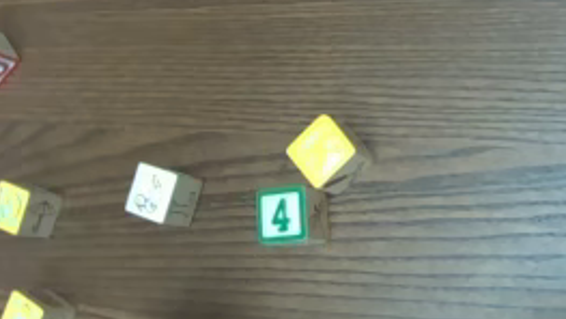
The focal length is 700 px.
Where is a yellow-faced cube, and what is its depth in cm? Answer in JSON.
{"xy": [328, 156], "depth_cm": 36.9}
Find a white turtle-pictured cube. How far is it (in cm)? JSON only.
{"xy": [162, 201], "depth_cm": 41.0}
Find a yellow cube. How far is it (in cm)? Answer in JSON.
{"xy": [37, 317], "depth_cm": 43.6}
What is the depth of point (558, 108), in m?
0.35
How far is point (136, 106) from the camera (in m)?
0.46
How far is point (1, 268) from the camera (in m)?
0.49
